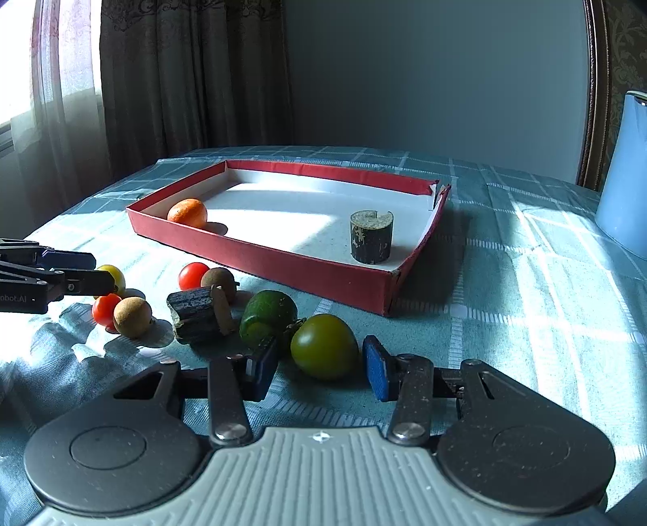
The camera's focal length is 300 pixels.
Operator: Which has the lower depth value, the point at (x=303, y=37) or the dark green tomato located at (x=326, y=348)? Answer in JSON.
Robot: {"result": "dark green tomato located at (x=326, y=348)"}
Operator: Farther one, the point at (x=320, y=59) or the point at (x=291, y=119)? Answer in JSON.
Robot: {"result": "point at (x=291, y=119)"}
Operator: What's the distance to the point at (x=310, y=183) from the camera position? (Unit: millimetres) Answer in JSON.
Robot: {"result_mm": 382}
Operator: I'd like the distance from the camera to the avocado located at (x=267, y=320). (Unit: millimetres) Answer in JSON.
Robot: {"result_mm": 164}
